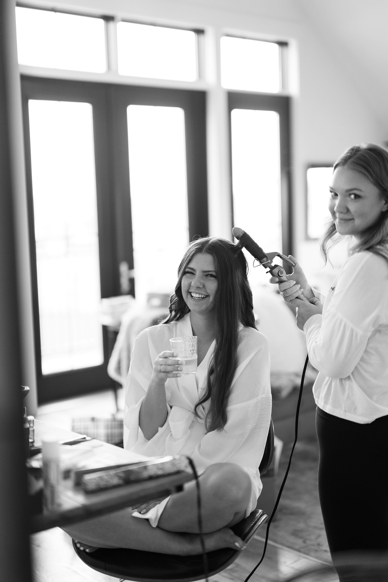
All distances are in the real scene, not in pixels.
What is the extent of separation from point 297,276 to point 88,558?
3.17 feet

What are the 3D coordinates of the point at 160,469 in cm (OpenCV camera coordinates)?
(-7, 36, 123)

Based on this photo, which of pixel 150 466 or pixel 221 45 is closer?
pixel 150 466

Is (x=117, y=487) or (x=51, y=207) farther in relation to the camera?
(x=51, y=207)

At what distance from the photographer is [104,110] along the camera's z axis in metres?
4.57

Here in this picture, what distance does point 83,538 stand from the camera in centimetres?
151

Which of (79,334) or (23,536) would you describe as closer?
(23,536)

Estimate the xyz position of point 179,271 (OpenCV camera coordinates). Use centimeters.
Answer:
(-4, -6, 184)

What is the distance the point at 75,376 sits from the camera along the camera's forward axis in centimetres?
457

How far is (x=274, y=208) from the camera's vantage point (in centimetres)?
567

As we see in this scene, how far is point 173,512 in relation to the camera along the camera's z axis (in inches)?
59.2

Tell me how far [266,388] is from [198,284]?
0.35 meters

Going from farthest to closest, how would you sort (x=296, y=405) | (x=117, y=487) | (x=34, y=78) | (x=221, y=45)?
(x=221, y=45)
(x=34, y=78)
(x=296, y=405)
(x=117, y=487)

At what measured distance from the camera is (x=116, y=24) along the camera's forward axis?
4500mm

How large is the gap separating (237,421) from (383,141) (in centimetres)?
503

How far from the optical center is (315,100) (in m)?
5.57

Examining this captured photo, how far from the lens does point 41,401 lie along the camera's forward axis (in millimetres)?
4398

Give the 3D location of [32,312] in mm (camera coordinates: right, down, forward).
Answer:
(-1126, 152, 4297)

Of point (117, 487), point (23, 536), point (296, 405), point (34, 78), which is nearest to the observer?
point (23, 536)

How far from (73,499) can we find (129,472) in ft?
0.47

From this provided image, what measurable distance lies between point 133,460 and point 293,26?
4905mm

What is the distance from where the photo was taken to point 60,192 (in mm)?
4445

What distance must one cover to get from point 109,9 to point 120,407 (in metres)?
2.80
